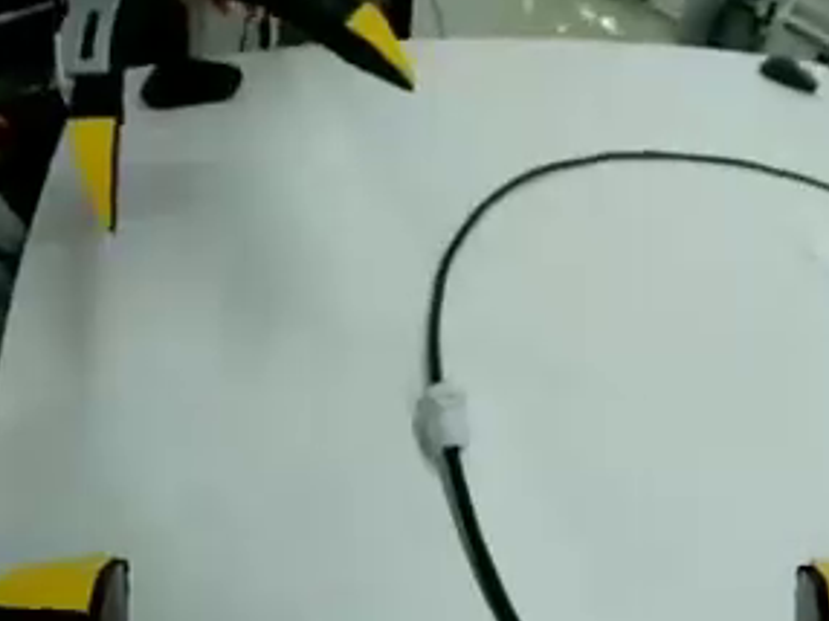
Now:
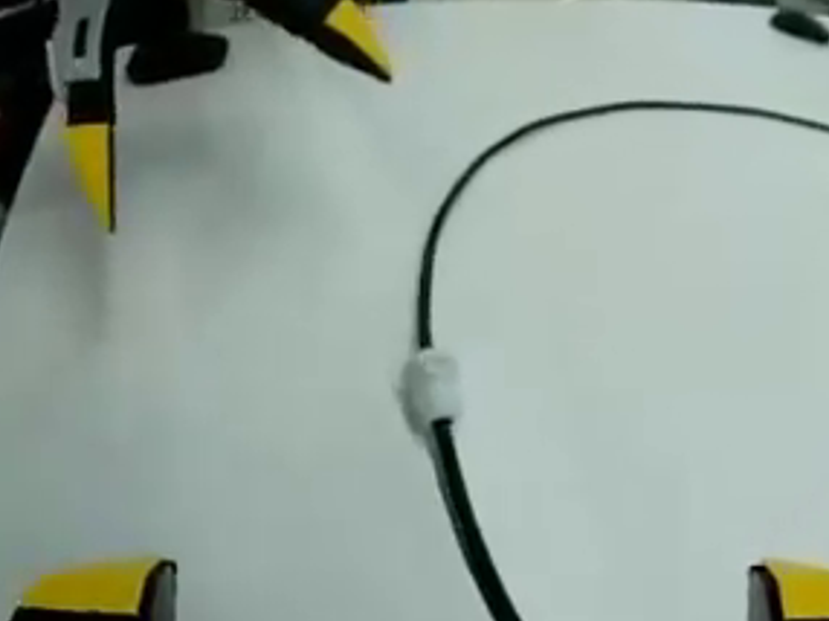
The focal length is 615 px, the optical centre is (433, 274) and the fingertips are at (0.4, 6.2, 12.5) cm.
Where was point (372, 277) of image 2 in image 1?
[385, 311]
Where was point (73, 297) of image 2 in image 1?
[95, 310]
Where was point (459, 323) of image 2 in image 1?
[466, 356]
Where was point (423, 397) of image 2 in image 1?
[435, 427]
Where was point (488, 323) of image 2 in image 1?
[495, 356]
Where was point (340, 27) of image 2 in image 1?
[361, 31]
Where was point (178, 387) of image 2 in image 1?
[202, 404]
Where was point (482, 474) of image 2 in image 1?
[488, 499]
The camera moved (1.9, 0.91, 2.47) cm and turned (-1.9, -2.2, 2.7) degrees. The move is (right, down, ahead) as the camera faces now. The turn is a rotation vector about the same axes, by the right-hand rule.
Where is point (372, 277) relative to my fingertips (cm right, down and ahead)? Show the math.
Same point in image 1: (385, 311)
Lens distortion: small
Without the rotation = (385, 311) rotated by (1.9, 2.2, -2.7) degrees = (410, 292)
Shift in x = 410 - 372 = 38 px
Pixels from centre = 410 - 433 = -23 px
Depth = (focal length * move right - pixels from centre * move ahead) / shift = (615 * 1.9 - (-23) * 2.47) / 38 = (1168.5 - (-56.81)) / 38 = 1225.31 / 38 = 32.2 cm
Right of the camera = (x - centre x) * depth / focal length = (372 - 433) * 32.2 / 615 = -3.2 cm
Down from the camera = (y - centre y) * depth / focal length = (277 - 274) * 32.2 / 615 = 0.2 cm
From the fingertips = (right, down, depth) - fingertips = (-3.2, 0.2, 32.2) - (0.4, 6.2, 12.5) = (-3.6, -6.0, 19.7) cm
Is that point where the fingertips would close? no
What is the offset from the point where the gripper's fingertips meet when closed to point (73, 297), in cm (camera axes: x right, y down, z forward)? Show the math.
Same point in image 1: (95, 310)
Lens distortion: too large to triangulate
Depth by eye ≈ 29.6 cm
Right of the camera ≈ -19.8 cm
Down from the camera ≈ 1.2 cm
From the fingertips = (right, down, depth) - fingertips = (-19.8, 1.2, 29.6) - (0.4, 6.2, 12.5) = (-20.2, -5.0, 17.1) cm
Is that point where the fingertips would close? no
